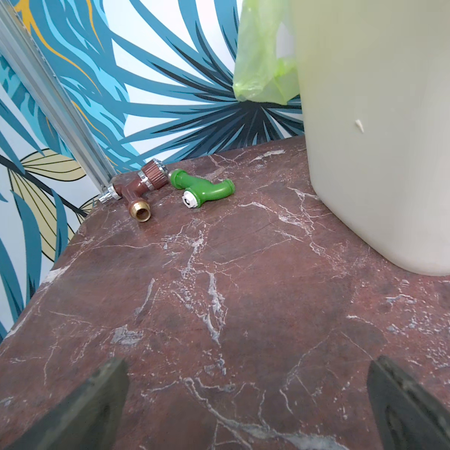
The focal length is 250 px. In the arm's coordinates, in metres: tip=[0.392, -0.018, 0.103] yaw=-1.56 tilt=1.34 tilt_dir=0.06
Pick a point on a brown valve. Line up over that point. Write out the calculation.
Brown valve: pixel (151, 179)
Spot straight below the gripper: (275, 433)
Offset right in the picture ≈ -0.154 m
Offset up in the picture ≈ 0.281 m
Picture right, in the arm's axes = (cos(yaw), sin(yaw)) = (cos(-1.56), sin(-1.56)) = (0.011, -1.000)
Picture up, in the arm's axes = (-sin(yaw), cos(yaw)) = (1.000, 0.011)
Move = offset right · picture right + offset up · picture up = -0.154 · (0.011, -1.000) + 0.281 · (1.000, 0.011) = (0.279, 0.157) m
Target = tip + move = (0.392, -0.018) + (0.279, 0.157) = (0.671, 0.139) m
Distance to move = √(0.279² + 0.157²) = 0.320 m
Already lined up (within 0.02 m)? 0.320 ≥ 0.02, so no
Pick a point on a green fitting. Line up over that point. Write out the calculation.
Green fitting: pixel (201, 191)
Spot straight below the gripper: (275, 433)
Offset right in the picture ≈ -0.072 m
Offset up in the picture ≈ 0.233 m
Picture right, in the arm's axes = (cos(yaw), sin(yaw)) = (cos(-1.56), sin(-1.56)) = (0.011, -1.000)
Picture up, in the arm's axes = (-sin(yaw), cos(yaw)) = (1.000, 0.011)
Move = offset right · picture right + offset up · picture up = -0.072 · (0.011, -1.000) + 0.233 · (1.000, 0.011) = (0.232, 0.075) m
Target = tip + move = (0.392, -0.018) + (0.232, 0.075) = (0.624, 0.057) m
Distance to move = √(0.232² + 0.075²) = 0.244 m
Already lined up (within 0.02 m)? 0.244 ≥ 0.02, so no
